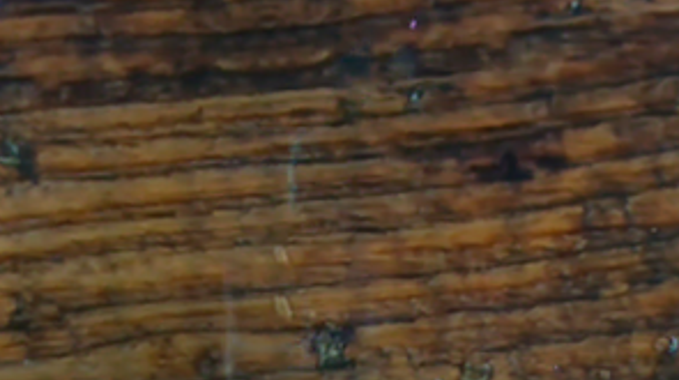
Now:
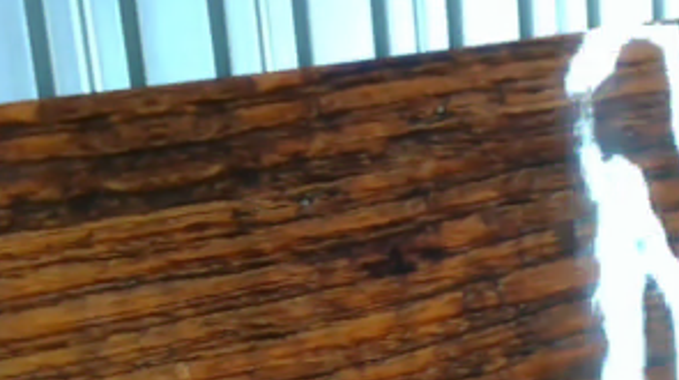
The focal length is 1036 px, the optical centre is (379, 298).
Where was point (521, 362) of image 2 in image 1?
[646, 291]
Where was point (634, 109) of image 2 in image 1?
out of view
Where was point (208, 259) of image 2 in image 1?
[311, 145]
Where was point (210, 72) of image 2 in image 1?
out of view
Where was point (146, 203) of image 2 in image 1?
[254, 85]
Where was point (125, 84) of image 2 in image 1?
out of view
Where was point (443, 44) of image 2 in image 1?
out of view
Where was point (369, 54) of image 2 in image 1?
out of view
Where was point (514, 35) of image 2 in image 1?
out of view
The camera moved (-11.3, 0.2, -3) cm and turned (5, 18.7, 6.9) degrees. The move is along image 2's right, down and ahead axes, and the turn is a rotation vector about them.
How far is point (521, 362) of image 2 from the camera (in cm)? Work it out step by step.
Same point in image 1: (646, 291)
Lens distortion: small
With the camera's turn undone = (646, 291) rotated by (-5, -18.7, -6.9) degrees = (306, 370)
Disparity in x = 306 - 521 = -215 px
Pixels from centre = 306 - 379 = -73 px
Depth = (focal length · move right - pixels from centre · move ahead) / disparity = (1036 · (-11.3) - (-73) · (-3)) / (-215) = (-11706.8 - 219) / (-215) = -11925.8 / (-215) = 55.5 cm
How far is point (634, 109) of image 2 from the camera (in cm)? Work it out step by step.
Same point in image 1: out of view, so can't triangulate
Depth ≈ 55.3 cm
